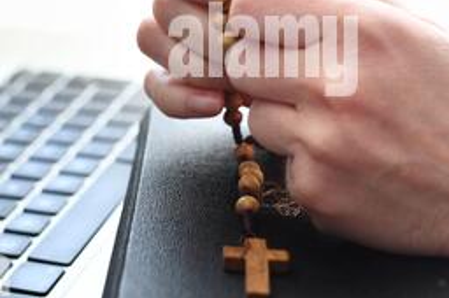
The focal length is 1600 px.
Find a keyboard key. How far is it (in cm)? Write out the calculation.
Position in the image: (83, 218)
Edge pixels: (46, 260), (128, 169)
Apparent size = sqrt((128 - 46)^2 + (260 - 169)^2) = 122 px
Actual size ≈ 5.7 cm
Distance = focal length * actual size / apparent size = 1600 * 5.7 / 122 = 74.8 cm
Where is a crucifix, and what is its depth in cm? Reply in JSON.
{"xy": [256, 267], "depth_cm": 59.5}
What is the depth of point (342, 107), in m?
0.62
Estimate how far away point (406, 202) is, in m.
0.62
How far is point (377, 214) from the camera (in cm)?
62.4
